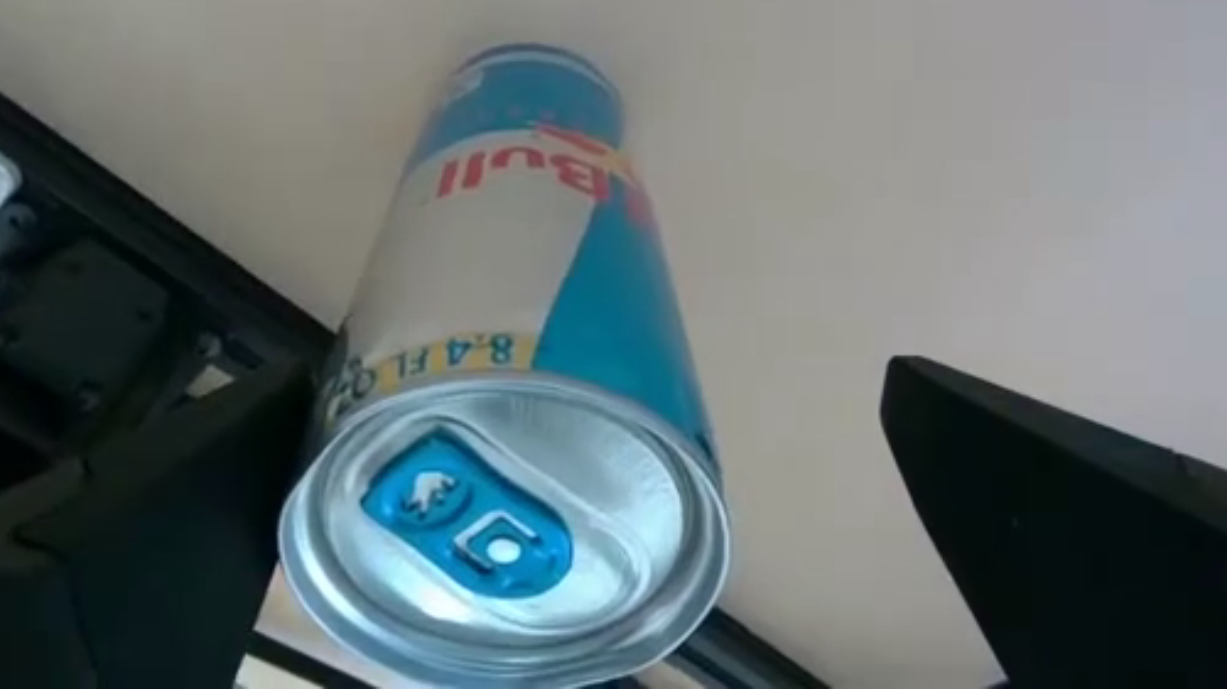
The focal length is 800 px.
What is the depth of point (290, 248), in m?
0.270
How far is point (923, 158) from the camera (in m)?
0.245
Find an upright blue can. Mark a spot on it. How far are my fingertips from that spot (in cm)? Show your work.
Where the fingertips would meet: pixel (600, 395), depth ≈ 11.0 cm
Upright blue can: pixel (519, 447), depth ≈ 9.9 cm
Forward = object depth − fingertip depth = 9.9 − 11.0 = -1.1 cm
Right of the fingertips ≈ -1.1 cm
Down from the fingertips ≈ 0.5 cm
Straight-line distance = √(forward² + right² + down²) = √((-1.1)² + (-1.1)² + 0.5²) = 1.6 cm
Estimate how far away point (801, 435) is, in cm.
30.9
